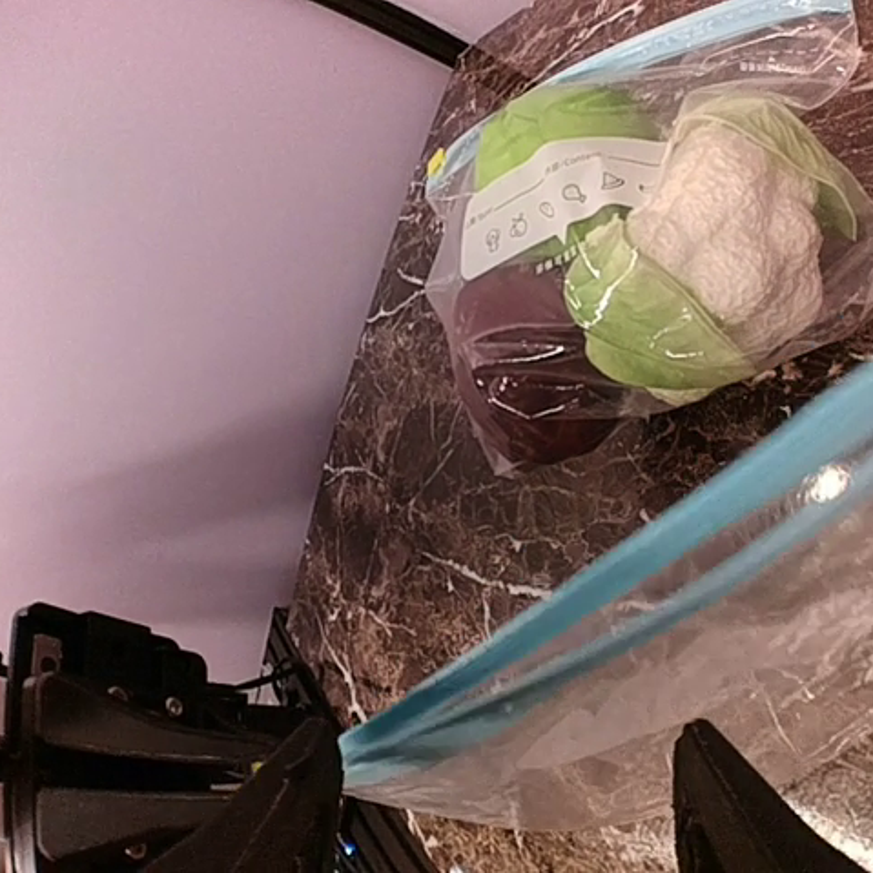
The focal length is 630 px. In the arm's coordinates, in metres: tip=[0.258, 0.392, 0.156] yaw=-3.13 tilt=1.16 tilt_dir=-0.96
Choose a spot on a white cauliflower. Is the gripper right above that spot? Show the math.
White cauliflower: at (728, 221)
Going straight down, the gripper lands at: (855, 697)
Error right in the image ≈ 0.023 m, after correcting for the viewing angle (in raw pixels, the point is left of the landing spot)
Error up in the image ≈ 0.134 m
Image right, in the arm's axes = (cos(yaw), sin(yaw)) = (cos(-3.13), sin(-3.13)) = (-1.000, -0.012)
Image up, in the arm's axes = (-sin(yaw), cos(yaw)) = (0.012, -1.000)
Move = error right × image right + error up × image up = 0.023 × (-1.000, -0.012) + 0.134 × (0.012, -1.000) = (-0.021, -0.134) m
New position = tip + move = (0.258, 0.392) + (-0.021, -0.134) = (0.237, 0.258) m
Distance to move = √((-0.021)² + (-0.134)²) = 0.136 m
Lined up (within 0.02 m)? 0.136 ≥ 0.02, so no
